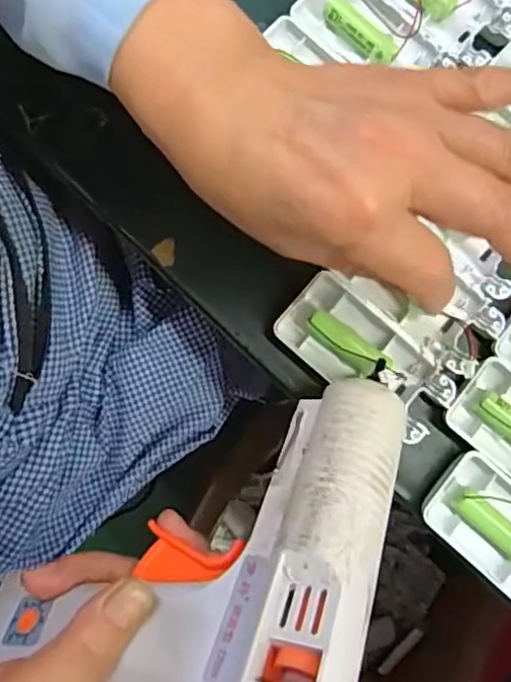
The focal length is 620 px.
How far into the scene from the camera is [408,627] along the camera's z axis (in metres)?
0.914

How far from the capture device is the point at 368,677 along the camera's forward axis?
92.7cm

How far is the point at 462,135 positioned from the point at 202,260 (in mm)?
177

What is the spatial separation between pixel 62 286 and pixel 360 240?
240 mm

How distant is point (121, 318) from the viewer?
1.416ft

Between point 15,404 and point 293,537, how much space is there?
18.3cm

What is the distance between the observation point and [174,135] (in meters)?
0.230

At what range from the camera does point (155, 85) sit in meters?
0.222

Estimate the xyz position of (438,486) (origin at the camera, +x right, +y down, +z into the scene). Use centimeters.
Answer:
(9.3, 7.1, 33.4)

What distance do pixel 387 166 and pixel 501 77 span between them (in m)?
0.061

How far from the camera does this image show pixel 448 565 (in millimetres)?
922

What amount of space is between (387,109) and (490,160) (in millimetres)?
40

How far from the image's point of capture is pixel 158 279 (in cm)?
39.8

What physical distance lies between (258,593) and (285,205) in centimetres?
14.3

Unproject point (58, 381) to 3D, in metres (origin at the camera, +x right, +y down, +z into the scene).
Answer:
(-0.122, 0.021, 0.380)

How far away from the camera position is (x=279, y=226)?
0.230 meters

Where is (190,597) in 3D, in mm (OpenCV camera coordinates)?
(-26, 96, 252)

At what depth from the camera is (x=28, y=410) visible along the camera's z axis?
0.363 meters
